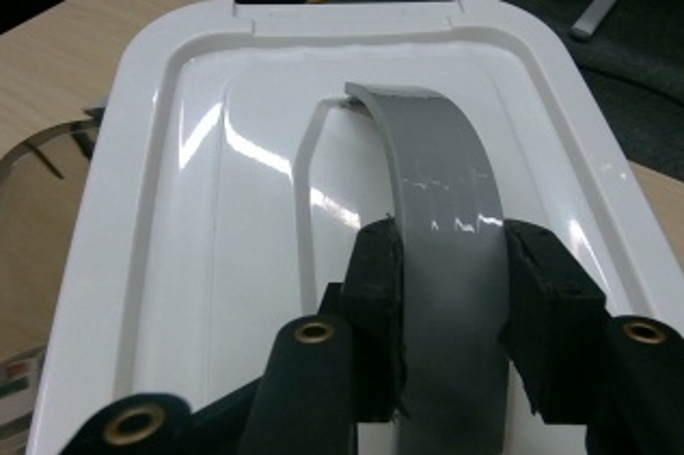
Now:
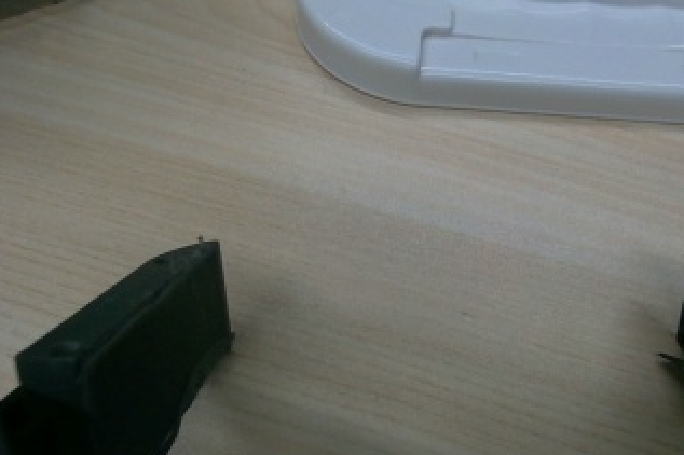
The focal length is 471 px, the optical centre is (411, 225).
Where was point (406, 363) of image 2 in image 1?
out of view
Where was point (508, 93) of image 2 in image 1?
out of view
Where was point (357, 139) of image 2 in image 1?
out of view
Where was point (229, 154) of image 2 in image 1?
out of view
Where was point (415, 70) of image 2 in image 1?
out of view
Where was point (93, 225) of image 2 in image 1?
out of view
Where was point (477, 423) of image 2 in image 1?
out of view
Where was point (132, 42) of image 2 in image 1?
out of view
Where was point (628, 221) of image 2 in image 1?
out of view
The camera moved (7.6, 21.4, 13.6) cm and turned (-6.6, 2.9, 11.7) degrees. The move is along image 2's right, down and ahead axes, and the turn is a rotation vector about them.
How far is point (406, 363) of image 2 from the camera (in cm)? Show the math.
Same point in image 1: out of view, so can't triangulate
Depth by eye: about 9.4 cm
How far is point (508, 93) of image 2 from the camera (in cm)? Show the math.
Same point in image 1: out of view, so can't triangulate
Depth by eye: about 11.9 cm
